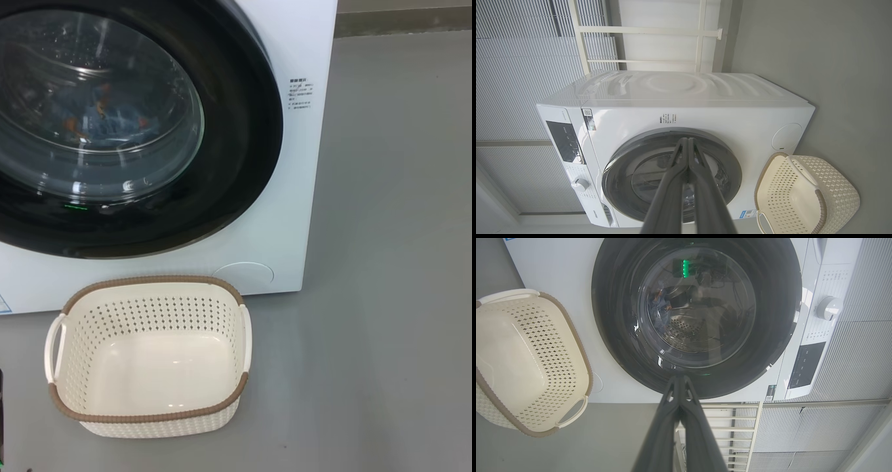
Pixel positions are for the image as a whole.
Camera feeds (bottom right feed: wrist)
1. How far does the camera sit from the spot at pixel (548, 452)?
Roughly 466 millimetres.
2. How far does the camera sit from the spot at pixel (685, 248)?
Roughly 347 millimetres.
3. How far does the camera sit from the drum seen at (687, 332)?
Roughly 474 millimetres.
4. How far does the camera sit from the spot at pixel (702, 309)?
Roughly 435 millimetres.
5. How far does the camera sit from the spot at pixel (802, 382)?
Roughly 491 millimetres.
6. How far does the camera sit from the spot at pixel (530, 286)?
Roughly 394 millimetres.
